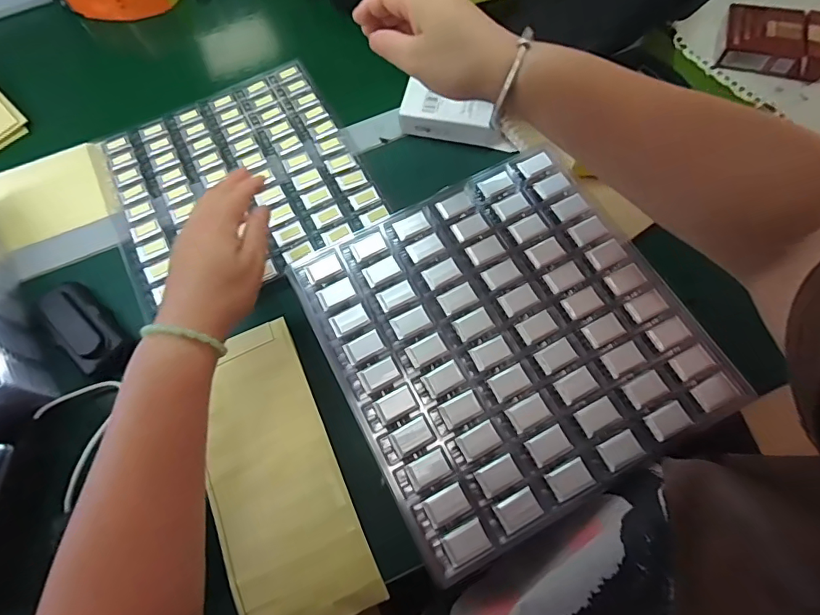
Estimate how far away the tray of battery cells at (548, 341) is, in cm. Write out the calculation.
Endpoints: (377, 466), (667, 284)
Actual size ≈ 27.3 cm
Size in the image = sqrt((667 - 377)^2 + (466 - 284)^2) = 342 px
Focal length ≈ 460 px
Distance = focal length * actual size / size in the image = 460 * 27.3 / 342 = 36.7 cm
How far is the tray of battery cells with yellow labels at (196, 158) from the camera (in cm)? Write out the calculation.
Endpoints: (123, 251), (356, 154)
Actual size ≈ 27.6 cm
Size in the image = sqrt((356 - 123)^2 + (251 - 154)^2) = 252 px
Distance = focal length * actual size / size in the image = 460 * 27.6 / 252 = 50.4 cm
